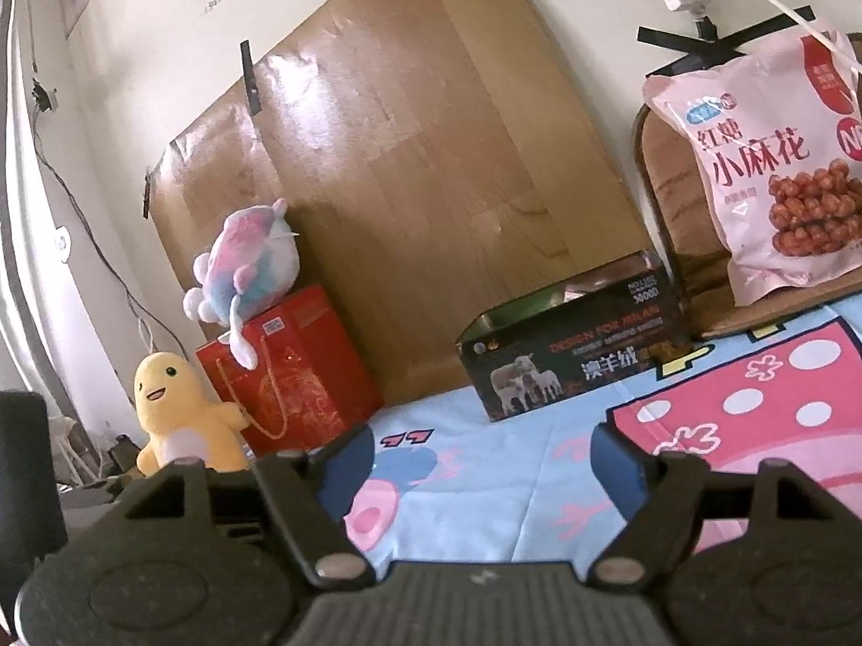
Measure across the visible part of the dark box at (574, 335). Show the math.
Physical size ≈ 19.5 cm
Edges: (469, 376), (675, 297)
Apparent size = √((675 − 469)² + (376 − 297)²) = 221 px
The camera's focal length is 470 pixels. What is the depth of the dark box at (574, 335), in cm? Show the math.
Depth = focal length × physical size / apparent size = 470 × 19.5 / 221 = 41.5 cm
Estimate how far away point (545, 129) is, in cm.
46.9
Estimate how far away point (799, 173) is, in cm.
32.3
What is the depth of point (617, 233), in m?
0.502
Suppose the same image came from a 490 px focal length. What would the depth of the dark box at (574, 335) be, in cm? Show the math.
Depth = focal length × physical size / apparent size = 490 × 19.5 / 221 = 43.2 cm
